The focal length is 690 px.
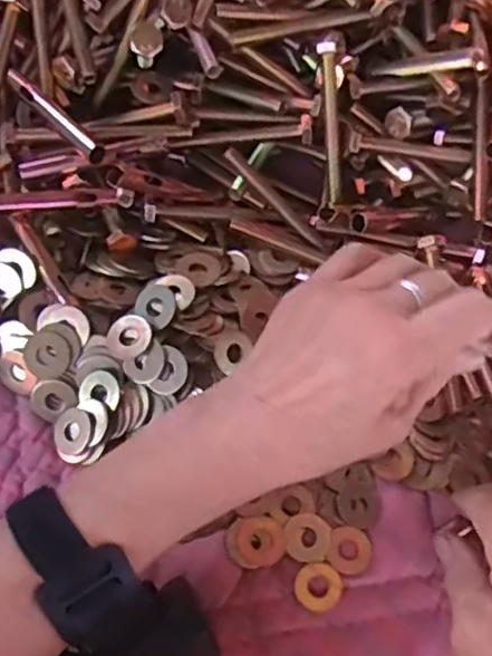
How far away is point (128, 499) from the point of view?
0.876ft

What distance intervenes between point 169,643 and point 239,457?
0.291 ft

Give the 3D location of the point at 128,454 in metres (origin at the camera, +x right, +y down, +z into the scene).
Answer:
(-0.049, 0.053, 0.280)

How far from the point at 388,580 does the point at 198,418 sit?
0.141 metres

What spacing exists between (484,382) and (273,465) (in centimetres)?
15.9

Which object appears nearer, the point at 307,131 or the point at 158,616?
the point at 158,616

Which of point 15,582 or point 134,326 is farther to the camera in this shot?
point 134,326

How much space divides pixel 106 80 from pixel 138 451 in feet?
0.812

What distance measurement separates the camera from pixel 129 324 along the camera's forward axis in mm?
366

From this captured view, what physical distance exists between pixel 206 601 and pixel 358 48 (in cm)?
34.7

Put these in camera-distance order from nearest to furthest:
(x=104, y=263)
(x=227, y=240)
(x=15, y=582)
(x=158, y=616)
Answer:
(x=15, y=582) < (x=158, y=616) < (x=104, y=263) < (x=227, y=240)

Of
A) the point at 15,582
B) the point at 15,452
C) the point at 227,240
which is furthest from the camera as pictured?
the point at 227,240

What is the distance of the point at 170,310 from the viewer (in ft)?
1.199

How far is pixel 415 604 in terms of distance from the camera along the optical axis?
333mm

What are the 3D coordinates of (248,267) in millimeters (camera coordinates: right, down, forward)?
(1, -34, 406)

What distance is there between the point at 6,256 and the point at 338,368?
7.90 inches

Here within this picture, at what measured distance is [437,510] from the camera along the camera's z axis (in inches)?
14.20

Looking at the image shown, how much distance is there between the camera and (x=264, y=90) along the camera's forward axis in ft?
1.446

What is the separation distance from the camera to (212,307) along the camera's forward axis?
378 mm

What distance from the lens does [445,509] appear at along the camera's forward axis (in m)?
0.360

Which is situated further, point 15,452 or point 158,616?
point 15,452

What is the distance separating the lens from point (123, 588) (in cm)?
25.6

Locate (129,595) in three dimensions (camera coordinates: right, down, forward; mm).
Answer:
(-46, 105, 260)
